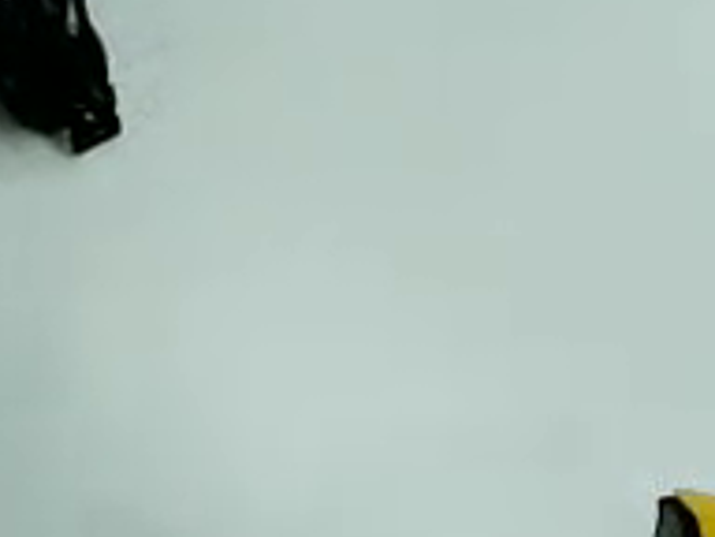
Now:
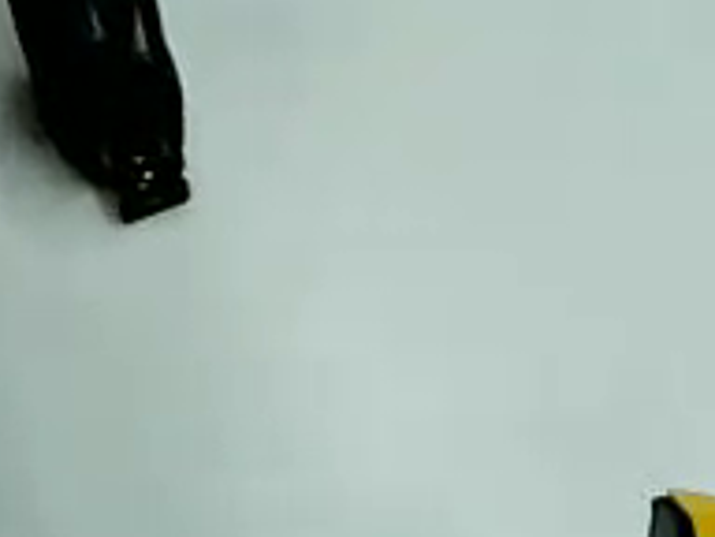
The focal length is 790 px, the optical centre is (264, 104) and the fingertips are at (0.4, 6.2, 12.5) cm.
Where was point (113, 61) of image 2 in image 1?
[53, 43]
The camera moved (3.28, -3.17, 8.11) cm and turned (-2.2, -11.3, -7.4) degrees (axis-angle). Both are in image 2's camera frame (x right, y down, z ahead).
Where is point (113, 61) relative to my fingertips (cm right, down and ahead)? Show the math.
Same point in image 1: (53, 43)
Lens distortion: small
Without the rotation = (53, 43) rotated by (2.2, 11.3, 7.4) degrees = (224, -1)
Parallax in x = 224 - 113 = 111 px
Pixels from centre = 224 - 264 = -40 px
Depth = (focal length * move right - pixels from centre * move ahead) / parallax = (790 * 3.28 - (-40) * 8.11) / 111 = (2591.2 - (-324.4)) / 111 = 2915.6 / 111 = 26.3 cm
Right of the camera = (x - centre x) * depth / focal length = (113 - 264) * 26.3 / 790 = -5.0 cm
Down from the camera = (y - centre y) * depth / focal length = (61 - 104) * 26.3 / 790 = -1.4 cm
Offset = (right, down, depth) - fingertips = (-5.0, -1.4, 26.3) - (0.4, 6.2, 12.5) = (-5.4, -7.6, 13.8) cm
Between the fingers? no
